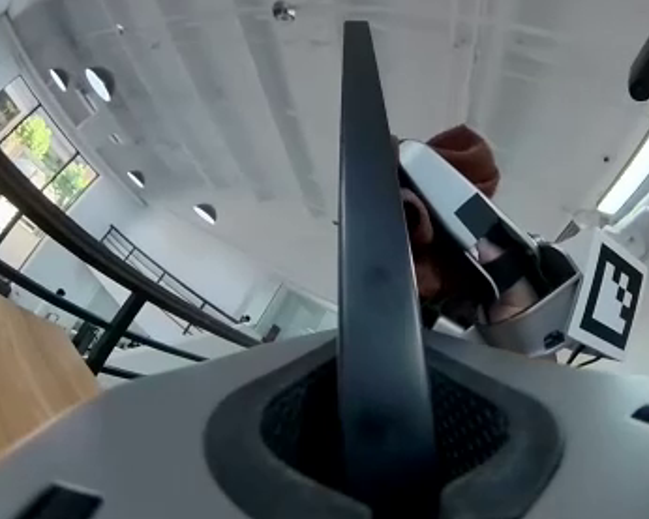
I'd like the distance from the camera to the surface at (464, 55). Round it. Around 185 centimetres.
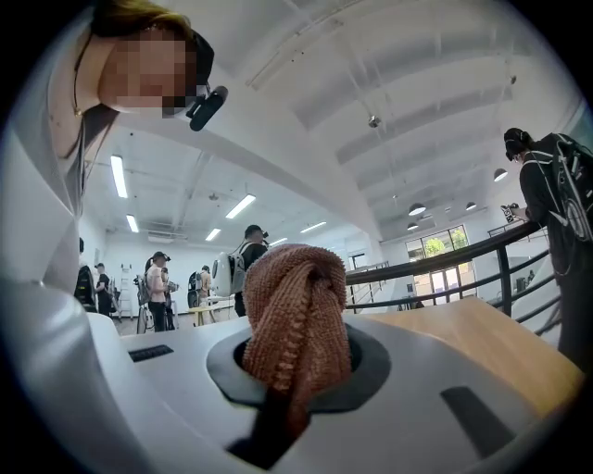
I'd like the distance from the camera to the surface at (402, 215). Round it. Around 627 centimetres.
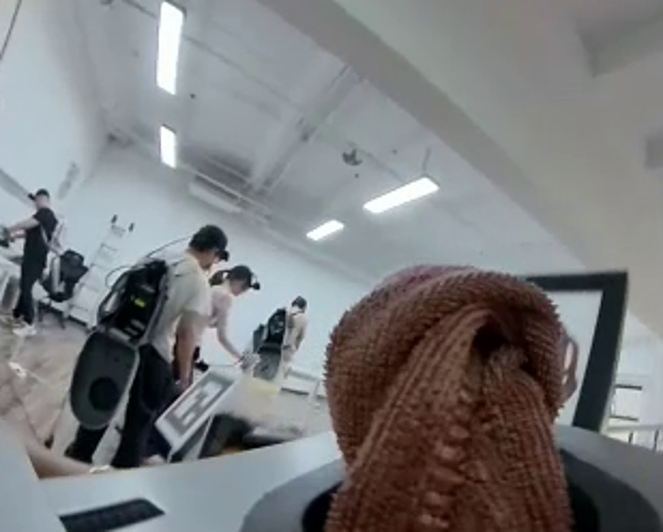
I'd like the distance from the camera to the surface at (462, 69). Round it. Around 121 centimetres.
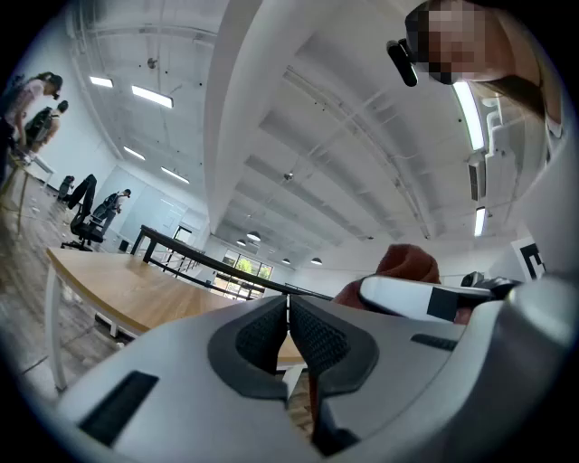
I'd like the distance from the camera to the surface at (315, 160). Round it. Around 298 centimetres.
